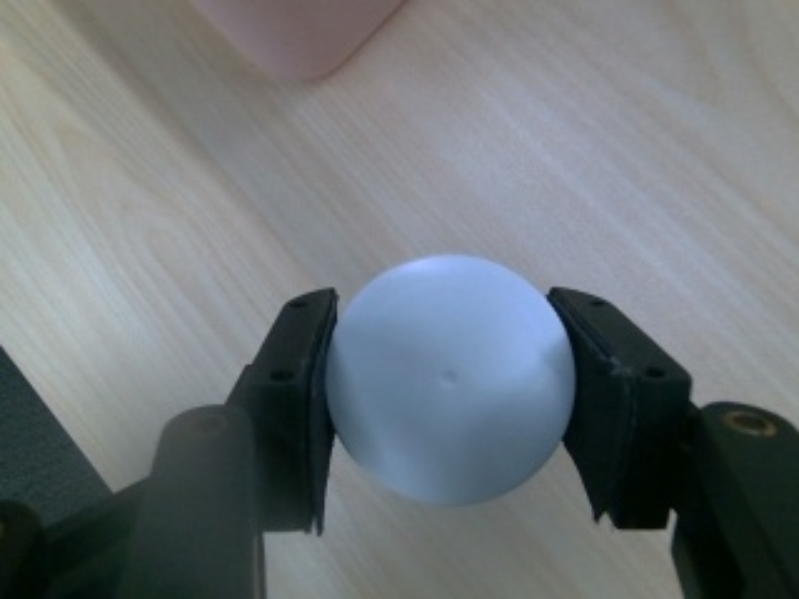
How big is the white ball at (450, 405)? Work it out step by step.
True size: about 3.9 cm
Edges: (450, 255), (450, 502)
Apparent size = 502 - 255 = 247 px
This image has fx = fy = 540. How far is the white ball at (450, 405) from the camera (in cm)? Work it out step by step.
Distance = focal length * true size / apparent size = 540 * 3.9 / 247 = 8.5 cm
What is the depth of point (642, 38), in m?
0.169
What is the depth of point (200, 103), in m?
0.190
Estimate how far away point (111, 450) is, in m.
0.196
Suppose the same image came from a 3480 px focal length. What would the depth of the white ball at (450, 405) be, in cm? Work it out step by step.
Distance = focal length * true size / apparent size = 3480 * 3.9 / 247 = 54.9 cm
